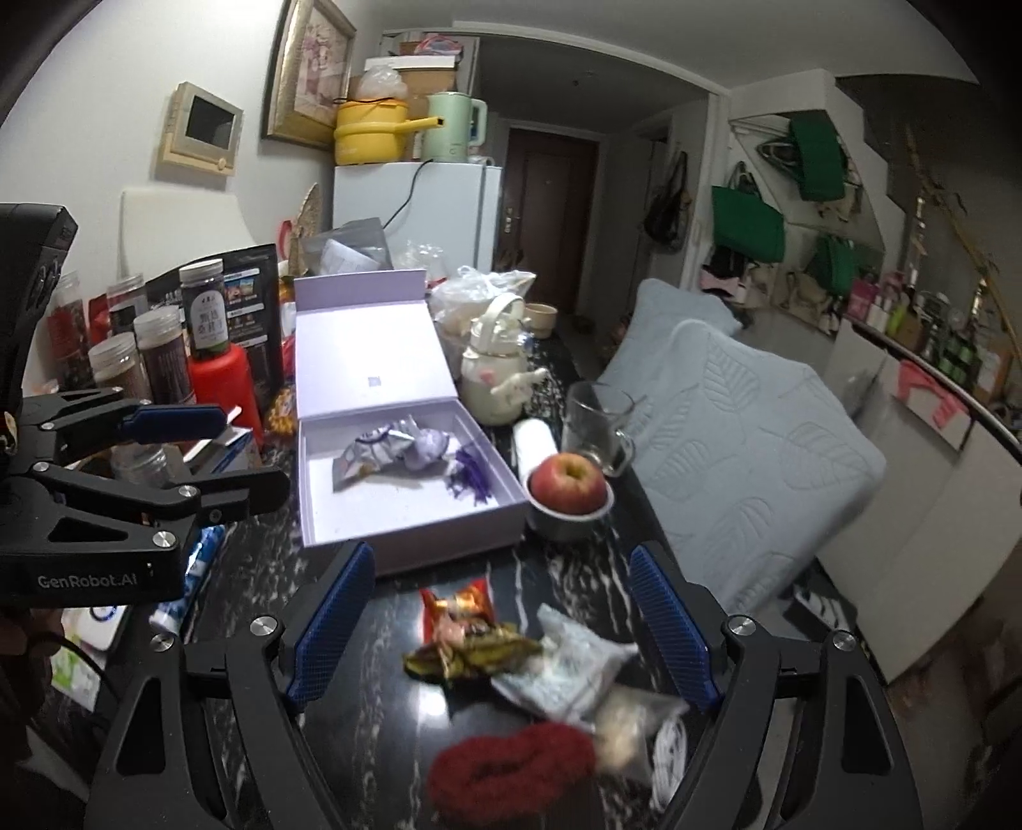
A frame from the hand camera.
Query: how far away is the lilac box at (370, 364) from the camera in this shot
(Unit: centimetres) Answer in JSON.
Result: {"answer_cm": 54}
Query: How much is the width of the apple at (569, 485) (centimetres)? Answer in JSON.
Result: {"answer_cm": 8}
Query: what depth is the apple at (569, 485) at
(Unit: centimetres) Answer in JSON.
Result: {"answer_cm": 38}
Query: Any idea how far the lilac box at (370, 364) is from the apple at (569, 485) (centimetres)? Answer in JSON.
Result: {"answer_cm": 34}
